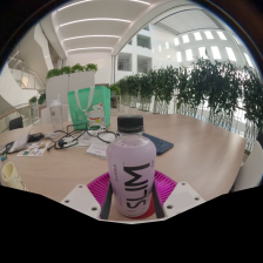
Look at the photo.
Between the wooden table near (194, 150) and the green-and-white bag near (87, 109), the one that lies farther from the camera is the green-and-white bag.
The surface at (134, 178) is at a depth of 9.8 centimeters.
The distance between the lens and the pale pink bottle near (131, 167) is 9.6 centimeters.
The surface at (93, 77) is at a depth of 249.2 centimeters.
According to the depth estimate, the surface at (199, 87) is 161.8 centimeters from the camera.
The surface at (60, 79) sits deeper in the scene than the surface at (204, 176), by 187.3 centimeters.
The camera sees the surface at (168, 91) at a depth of 260.6 centimeters.
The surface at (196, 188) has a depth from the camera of 18.6 centimeters.
